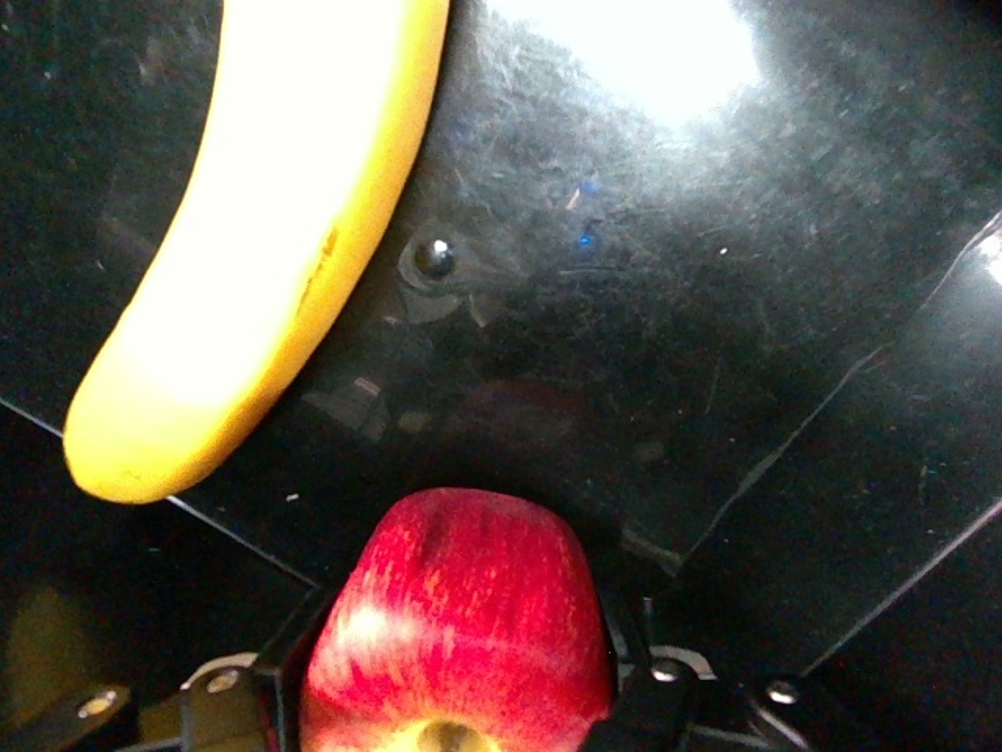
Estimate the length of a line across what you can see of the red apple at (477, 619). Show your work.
Real span ≈ 5.7 cm
Edges: (327, 619), (601, 619)
Span in pixels = 601 - 327 = 274 px
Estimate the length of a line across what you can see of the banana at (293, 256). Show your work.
Real span ≈ 3.7 cm
Edges: (176, 212), (357, 281)
Span in pixels = sqrt((357 - 176)^2 + (281 - 212)^2) = 194 px
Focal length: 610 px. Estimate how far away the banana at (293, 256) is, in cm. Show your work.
Depth = focal length * real span / span in pixels = 610 * 3.7 / 194 = 11.6 cm
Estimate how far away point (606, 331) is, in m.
0.148
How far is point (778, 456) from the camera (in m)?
0.153
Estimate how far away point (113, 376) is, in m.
0.133
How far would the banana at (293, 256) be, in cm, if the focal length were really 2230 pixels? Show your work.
Depth = focal length * real span / span in pixels = 2230 * 3.7 / 194 = 42.5 cm
